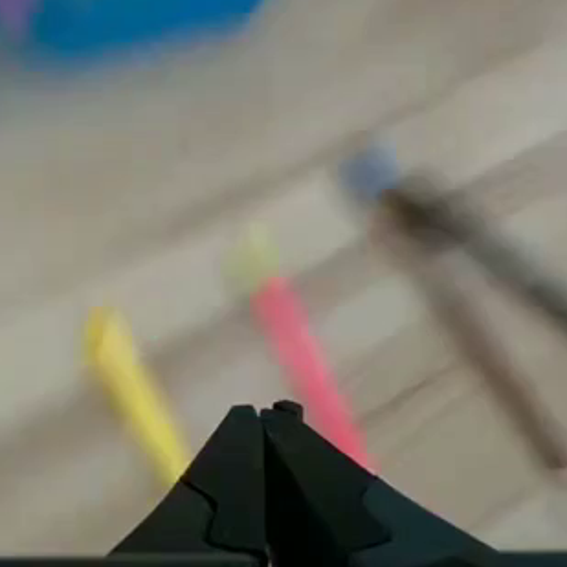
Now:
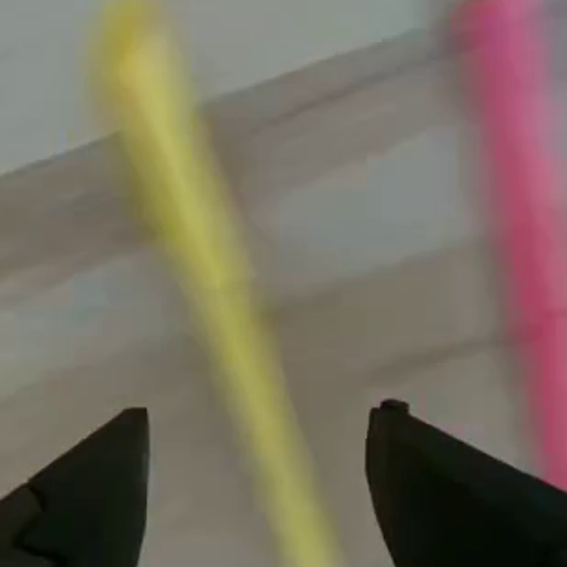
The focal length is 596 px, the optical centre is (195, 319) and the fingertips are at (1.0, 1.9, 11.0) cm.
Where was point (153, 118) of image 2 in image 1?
[116, 357]
